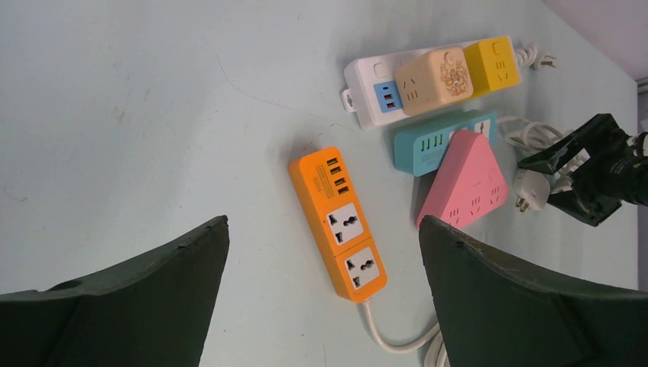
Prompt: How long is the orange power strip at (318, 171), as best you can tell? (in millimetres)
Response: Around 158mm.

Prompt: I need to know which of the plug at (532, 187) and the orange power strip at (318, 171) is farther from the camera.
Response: The plug.

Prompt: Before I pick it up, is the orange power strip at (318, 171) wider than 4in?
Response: No.

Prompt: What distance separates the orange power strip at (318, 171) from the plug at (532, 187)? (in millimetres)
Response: Around 379mm.

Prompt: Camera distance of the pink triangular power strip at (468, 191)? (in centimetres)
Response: Around 40.0cm.

